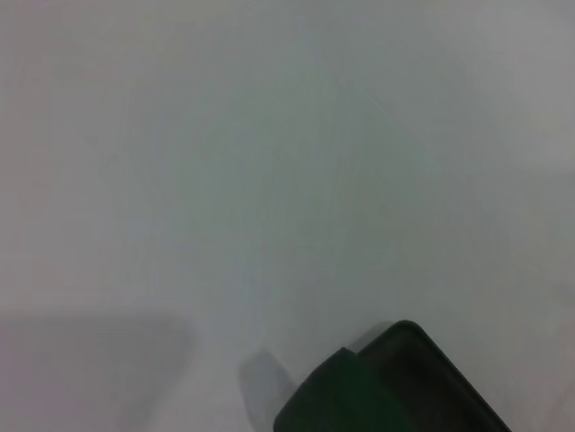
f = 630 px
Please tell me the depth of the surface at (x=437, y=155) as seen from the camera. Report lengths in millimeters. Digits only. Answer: 342
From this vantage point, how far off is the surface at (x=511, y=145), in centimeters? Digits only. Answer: 34.9
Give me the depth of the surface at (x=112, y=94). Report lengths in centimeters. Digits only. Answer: 34.1
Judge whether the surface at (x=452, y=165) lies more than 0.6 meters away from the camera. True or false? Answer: False.
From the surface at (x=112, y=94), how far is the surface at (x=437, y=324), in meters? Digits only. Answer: 0.207
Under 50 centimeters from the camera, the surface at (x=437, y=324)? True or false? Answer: True.
